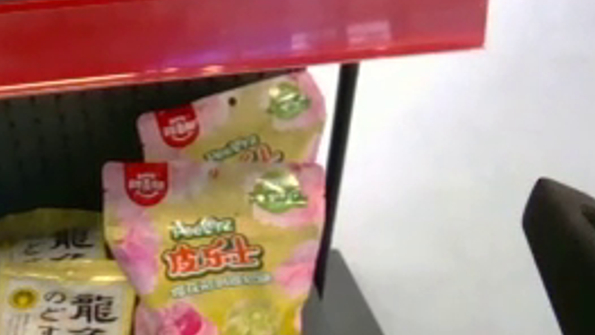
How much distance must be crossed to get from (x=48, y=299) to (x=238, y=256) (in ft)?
0.688

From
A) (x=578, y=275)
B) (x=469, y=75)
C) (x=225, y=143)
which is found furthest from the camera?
(x=469, y=75)

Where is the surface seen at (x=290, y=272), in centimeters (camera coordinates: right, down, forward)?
(-0.6, 8.8, 61.5)

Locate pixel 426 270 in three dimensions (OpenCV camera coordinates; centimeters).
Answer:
(24.5, 20.3, 148.4)

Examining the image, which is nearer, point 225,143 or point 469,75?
point 225,143

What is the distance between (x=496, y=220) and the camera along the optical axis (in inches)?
63.10

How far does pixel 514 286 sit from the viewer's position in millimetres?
1480

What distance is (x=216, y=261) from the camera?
60.0 centimetres

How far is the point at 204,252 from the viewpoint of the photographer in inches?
23.44

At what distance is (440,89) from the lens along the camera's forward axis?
1.881 metres

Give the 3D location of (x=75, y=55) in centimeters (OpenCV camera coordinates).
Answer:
(-9.7, -4.9, 32.1)

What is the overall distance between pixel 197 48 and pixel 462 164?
4.696ft

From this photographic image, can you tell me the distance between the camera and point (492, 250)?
153.8 centimetres

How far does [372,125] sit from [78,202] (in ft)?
3.509

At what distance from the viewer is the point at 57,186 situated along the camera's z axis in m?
0.770

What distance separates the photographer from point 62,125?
0.722 meters

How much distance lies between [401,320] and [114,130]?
0.810 meters

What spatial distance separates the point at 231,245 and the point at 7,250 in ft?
0.905

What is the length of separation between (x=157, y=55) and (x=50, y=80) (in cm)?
4.8

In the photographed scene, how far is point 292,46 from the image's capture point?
351 mm

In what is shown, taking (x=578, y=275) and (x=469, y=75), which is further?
(x=469, y=75)

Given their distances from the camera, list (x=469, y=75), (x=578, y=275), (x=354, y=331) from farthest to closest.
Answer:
(x=469, y=75) > (x=354, y=331) > (x=578, y=275)
